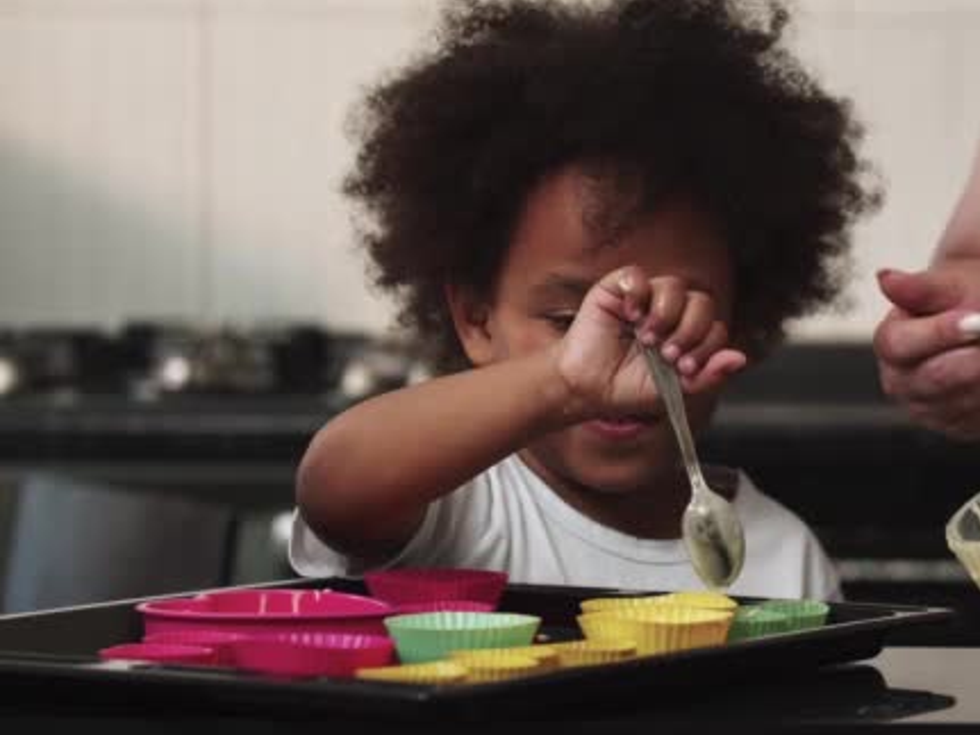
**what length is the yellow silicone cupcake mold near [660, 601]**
roughly 0.07 metres

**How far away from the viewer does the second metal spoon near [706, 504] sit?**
roughly 1.60 metres

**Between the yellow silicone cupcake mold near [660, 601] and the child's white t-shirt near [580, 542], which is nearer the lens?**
the yellow silicone cupcake mold

